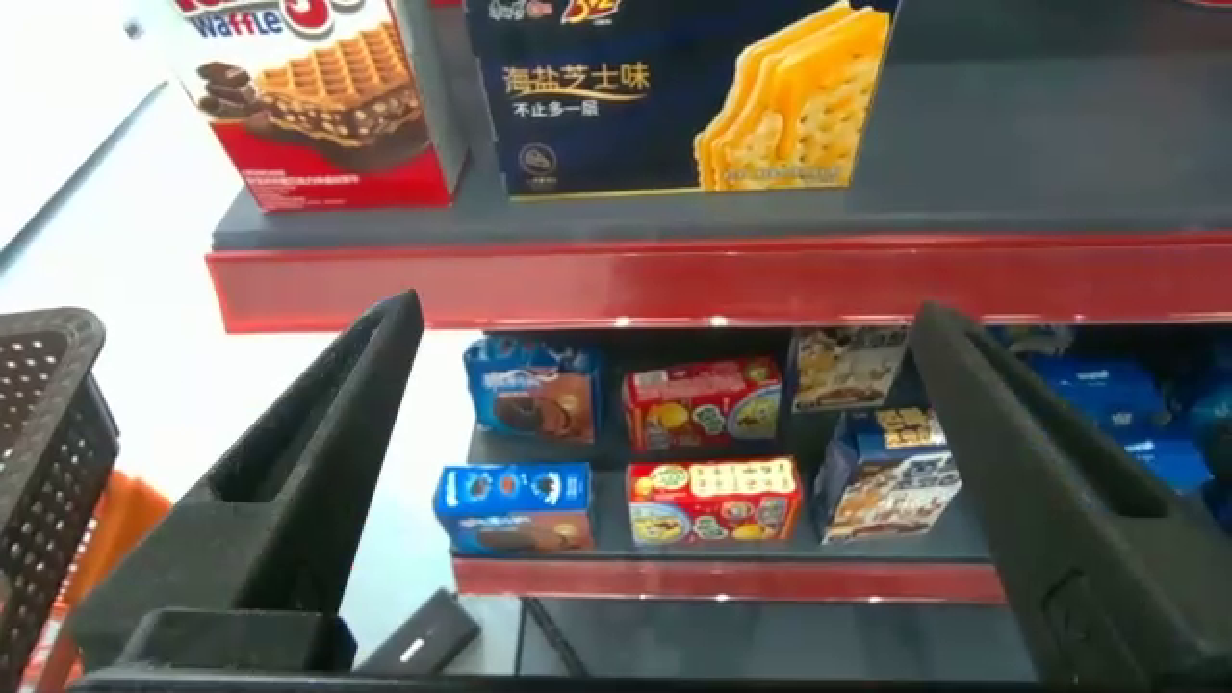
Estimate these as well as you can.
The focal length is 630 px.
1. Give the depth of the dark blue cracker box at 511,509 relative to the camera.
50.2 cm
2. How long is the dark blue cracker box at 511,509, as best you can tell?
12.4 cm
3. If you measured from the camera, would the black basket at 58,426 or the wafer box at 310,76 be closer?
The wafer box
